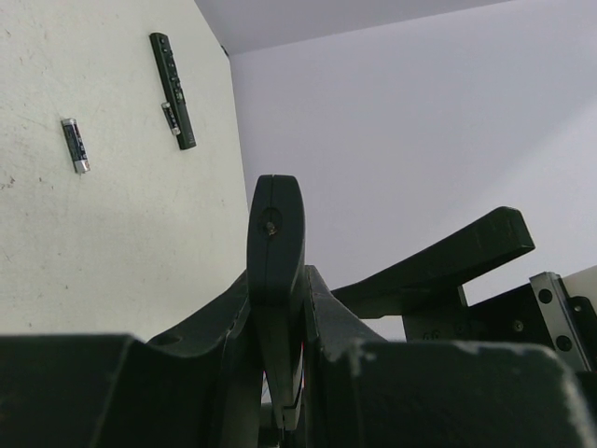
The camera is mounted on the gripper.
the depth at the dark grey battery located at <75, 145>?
About 290 mm.

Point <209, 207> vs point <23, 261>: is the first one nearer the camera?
no

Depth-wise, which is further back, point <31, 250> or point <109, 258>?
Probably point <109, 258>.

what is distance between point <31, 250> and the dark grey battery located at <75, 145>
Straight line: 95 mm.

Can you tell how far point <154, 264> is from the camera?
Roughly 399 mm.

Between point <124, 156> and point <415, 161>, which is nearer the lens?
Point <124, 156> is closest.

